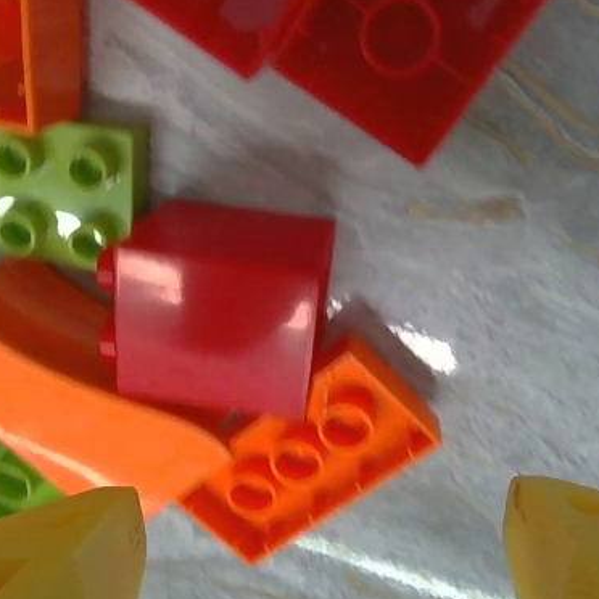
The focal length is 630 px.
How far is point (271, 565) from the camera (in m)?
0.182
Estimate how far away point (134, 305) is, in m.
0.116
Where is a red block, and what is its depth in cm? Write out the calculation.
Location: (219, 289)
Opposite edges: (113, 294), (322, 320)
Span in pixels = √((322 − 113)² + (320 − 294)²) = 211 px
Actual span ≈ 3.9 cm
Depth = focal length × actual span / span in pixels = 630 × 3.9 / 211 = 11.6 cm
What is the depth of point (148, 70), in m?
0.130
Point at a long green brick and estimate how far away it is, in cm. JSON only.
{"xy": [53, 197], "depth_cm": 13.2}
